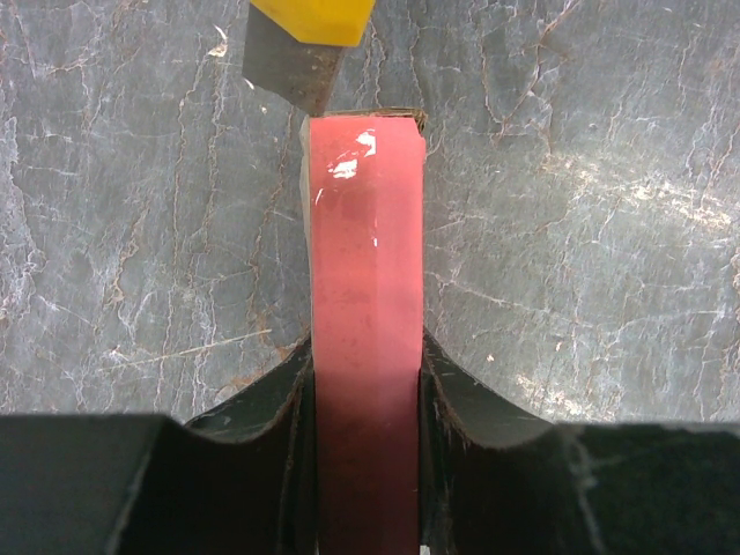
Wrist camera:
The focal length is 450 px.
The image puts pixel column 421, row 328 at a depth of 10.5 centimeters.
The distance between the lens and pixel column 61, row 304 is 21.2 centimeters.
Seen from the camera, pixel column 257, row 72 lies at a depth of 8.9 centimeters.
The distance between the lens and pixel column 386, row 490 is 10.3 centimeters.
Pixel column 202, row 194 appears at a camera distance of 19.2 centimeters.
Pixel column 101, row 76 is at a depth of 19.3 centimeters.
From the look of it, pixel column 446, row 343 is 18.1 centimeters from the camera.
